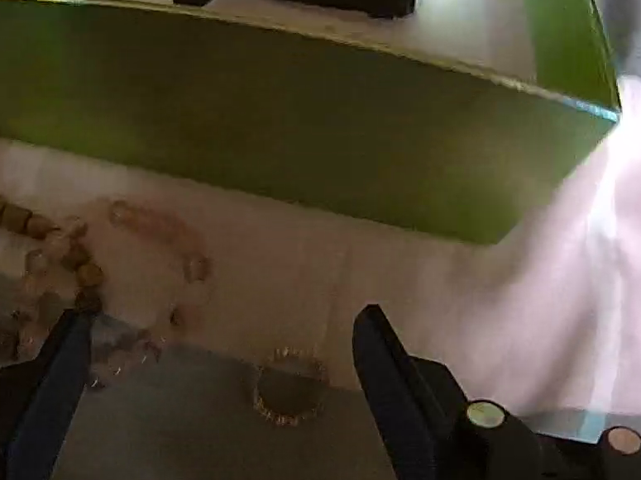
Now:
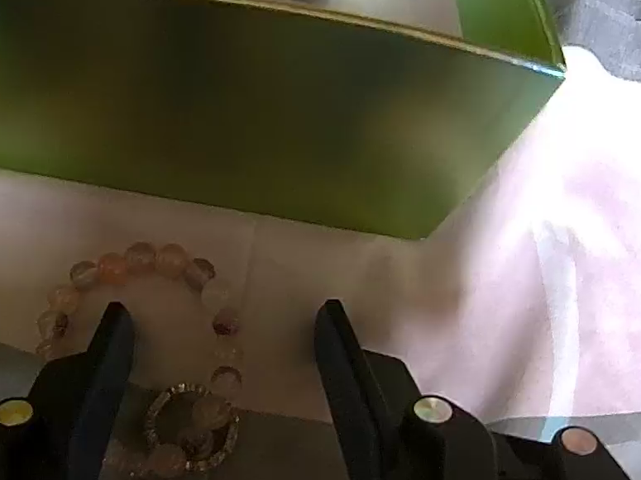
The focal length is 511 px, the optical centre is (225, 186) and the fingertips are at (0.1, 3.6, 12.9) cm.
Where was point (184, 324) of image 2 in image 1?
[276, 309]
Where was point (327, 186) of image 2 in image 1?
[408, 196]
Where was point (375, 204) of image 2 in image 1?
[450, 213]
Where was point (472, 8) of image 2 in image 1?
[543, 39]
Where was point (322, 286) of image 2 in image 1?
[403, 282]
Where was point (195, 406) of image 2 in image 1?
[285, 381]
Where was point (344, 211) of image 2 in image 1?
[423, 218]
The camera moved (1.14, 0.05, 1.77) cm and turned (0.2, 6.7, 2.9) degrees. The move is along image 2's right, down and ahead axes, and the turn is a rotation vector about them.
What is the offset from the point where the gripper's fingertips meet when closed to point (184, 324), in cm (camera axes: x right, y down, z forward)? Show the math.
Match in image 1: (276, 309)
Lens distortion: too large to triangulate
Depth by eye ≈ 12.2 cm
Right of the camera = (x − centre x) × depth / focal length = (184 − 225) × 12.2 / 511 = -1.0 cm
Down from the camera = (y − centre y) × depth / focal length = (324 − 186) × 12.2 / 511 = 3.3 cm
Offset = (right, down, depth) − fingertips = (-1.0, 3.3, 12.2) − (0.1, 3.6, 12.9) = (-1.1, -0.3, -0.7) cm
Between the fingers? yes
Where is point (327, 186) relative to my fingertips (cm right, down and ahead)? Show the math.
Match in image 1: (408, 196)
Lens distortion: too large to triangulate
Depth by eye ≈ 11.6 cm
Right of the camera = (x − centre x) × depth / focal length = (327 − 225) × 11.6 / 511 = 2.3 cm
Down from the camera = (y − centre y) × depth / focal length = (186 − 186) × 11.6 / 511 = 0.0 cm
Offset = (right, down, depth) − fingertips = (2.3, 0.0, 11.6) − (0.1, 3.6, 12.9) = (2.2, -3.6, -1.3) cm
Between the fingers? no
